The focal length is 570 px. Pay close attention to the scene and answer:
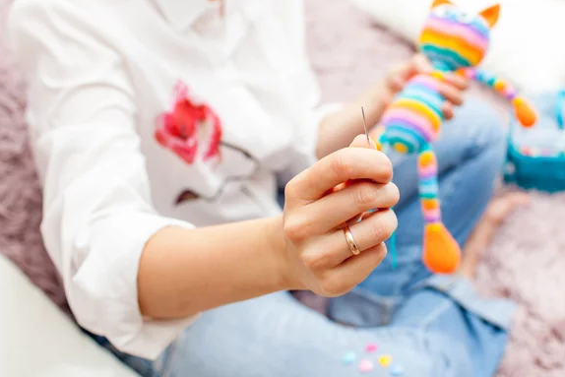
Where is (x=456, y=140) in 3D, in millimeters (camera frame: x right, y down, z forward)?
(250, -70, 830)

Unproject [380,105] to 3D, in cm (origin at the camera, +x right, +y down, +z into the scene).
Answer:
(10, -8, 59)

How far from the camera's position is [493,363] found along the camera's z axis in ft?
2.35

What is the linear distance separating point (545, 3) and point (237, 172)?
788 millimetres

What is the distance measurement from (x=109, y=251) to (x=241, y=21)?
352mm

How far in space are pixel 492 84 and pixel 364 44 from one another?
1.89 feet

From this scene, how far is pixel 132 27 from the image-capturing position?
1.93 ft

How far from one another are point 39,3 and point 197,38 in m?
0.16

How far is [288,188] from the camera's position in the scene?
15.1 inches

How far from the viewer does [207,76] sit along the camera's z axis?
0.64 m

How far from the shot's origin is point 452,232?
85cm

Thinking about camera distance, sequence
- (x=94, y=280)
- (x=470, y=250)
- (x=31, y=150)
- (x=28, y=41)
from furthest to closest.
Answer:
(x=470, y=250) > (x=31, y=150) > (x=28, y=41) > (x=94, y=280)

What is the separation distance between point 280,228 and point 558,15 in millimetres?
926

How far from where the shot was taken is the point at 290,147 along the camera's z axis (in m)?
0.73

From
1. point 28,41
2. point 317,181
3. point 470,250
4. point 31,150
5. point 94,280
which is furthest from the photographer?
point 470,250

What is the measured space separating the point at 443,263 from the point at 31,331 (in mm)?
418

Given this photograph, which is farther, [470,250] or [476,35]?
[470,250]

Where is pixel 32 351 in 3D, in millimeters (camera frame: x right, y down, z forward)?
(-249, 163, 571)

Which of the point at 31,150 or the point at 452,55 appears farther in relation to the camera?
the point at 31,150

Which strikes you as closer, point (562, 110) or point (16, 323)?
point (16, 323)

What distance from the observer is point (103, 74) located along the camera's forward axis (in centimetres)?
54

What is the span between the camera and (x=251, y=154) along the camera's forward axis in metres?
0.67

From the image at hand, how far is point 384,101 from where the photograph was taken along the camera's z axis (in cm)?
59
